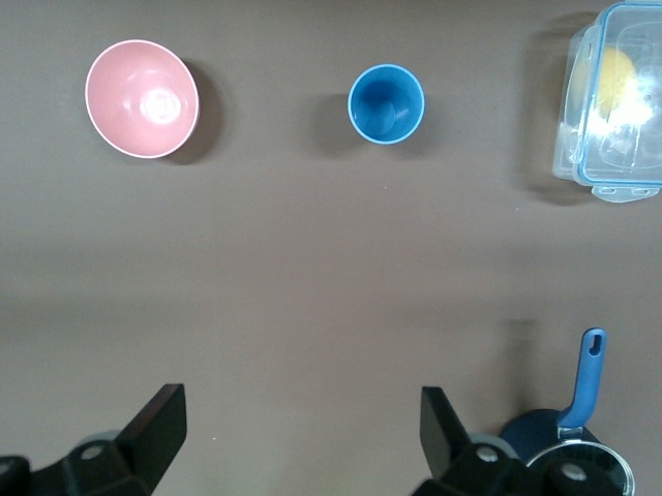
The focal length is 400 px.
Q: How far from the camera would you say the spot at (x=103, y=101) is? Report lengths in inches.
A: 19.4 in
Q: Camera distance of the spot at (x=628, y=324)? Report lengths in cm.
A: 59.9 cm
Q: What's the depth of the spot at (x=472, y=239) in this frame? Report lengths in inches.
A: 22.5 in
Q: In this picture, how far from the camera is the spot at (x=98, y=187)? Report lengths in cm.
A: 55.0 cm
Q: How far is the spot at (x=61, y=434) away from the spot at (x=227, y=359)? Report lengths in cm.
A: 30.0 cm
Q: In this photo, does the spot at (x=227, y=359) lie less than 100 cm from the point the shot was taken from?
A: yes
